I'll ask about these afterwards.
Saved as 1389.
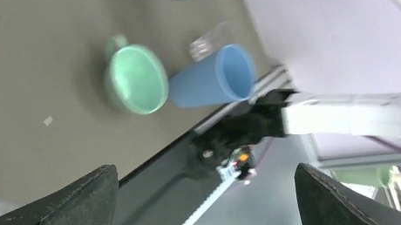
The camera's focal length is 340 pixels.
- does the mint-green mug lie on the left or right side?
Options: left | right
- left
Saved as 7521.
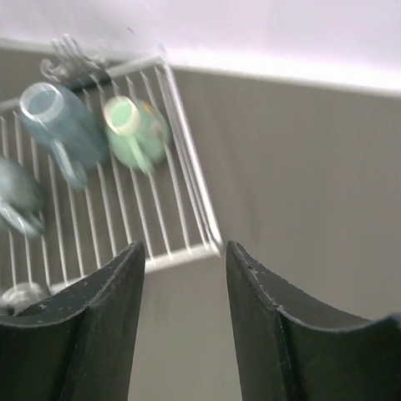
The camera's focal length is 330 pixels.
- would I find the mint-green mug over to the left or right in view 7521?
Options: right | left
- left
